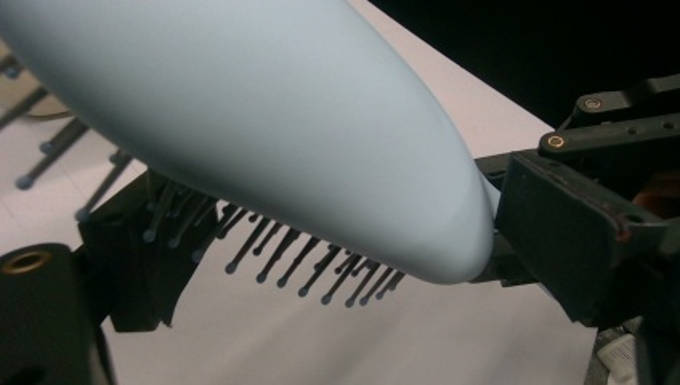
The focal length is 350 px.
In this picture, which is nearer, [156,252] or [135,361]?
[156,252]

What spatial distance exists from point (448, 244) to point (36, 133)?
0.828 feet

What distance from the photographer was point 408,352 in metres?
0.197

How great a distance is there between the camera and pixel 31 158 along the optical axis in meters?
0.200

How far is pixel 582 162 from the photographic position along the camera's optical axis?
0.418 feet

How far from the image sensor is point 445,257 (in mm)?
79

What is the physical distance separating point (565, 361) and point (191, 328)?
0.754 feet

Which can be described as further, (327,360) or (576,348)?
(576,348)

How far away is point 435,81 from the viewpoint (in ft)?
1.346

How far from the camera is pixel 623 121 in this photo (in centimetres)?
12.8

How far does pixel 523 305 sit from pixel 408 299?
9.1 centimetres

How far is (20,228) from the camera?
175 millimetres

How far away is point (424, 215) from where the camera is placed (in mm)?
72

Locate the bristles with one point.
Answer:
(315, 273)

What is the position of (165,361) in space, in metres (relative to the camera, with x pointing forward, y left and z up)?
(0.158, 0.080, -0.077)

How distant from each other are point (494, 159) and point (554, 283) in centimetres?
6.9

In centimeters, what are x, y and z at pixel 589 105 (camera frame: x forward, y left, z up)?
(13.1, -9.5, 3.3)

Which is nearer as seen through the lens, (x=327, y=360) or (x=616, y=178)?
(x=616, y=178)
